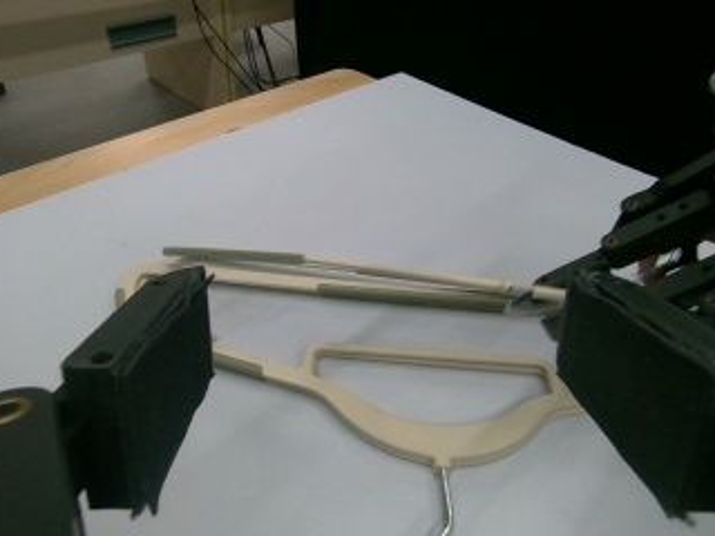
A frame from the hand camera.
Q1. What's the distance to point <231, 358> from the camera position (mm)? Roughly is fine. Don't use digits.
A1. Two hundred eighty-seven millimetres

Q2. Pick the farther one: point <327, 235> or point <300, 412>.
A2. Point <327, 235>

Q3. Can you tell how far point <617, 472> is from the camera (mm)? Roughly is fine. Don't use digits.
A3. Two hundred sixty-six millimetres

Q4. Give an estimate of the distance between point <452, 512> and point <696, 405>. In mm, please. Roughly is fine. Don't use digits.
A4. Two hundred three millimetres

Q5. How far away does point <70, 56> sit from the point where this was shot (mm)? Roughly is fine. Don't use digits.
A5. One thousand two hundred sixty-six millimetres

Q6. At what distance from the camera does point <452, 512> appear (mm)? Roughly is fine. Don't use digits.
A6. Two hundred forty millimetres

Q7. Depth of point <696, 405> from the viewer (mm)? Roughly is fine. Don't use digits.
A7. Sixty-six millimetres

